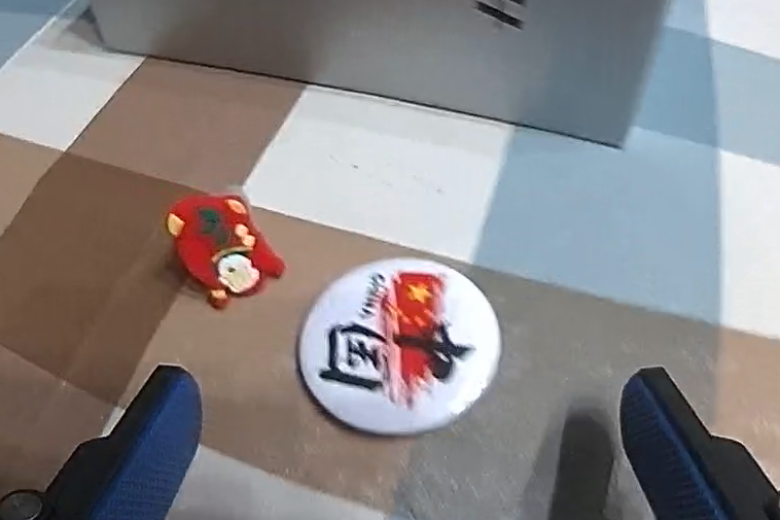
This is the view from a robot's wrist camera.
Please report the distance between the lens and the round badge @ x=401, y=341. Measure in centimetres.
13.0 centimetres
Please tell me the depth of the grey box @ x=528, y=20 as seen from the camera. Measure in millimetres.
154 millimetres
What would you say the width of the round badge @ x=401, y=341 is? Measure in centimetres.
4.2 centimetres
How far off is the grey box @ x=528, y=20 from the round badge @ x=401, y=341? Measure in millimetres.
85 millimetres
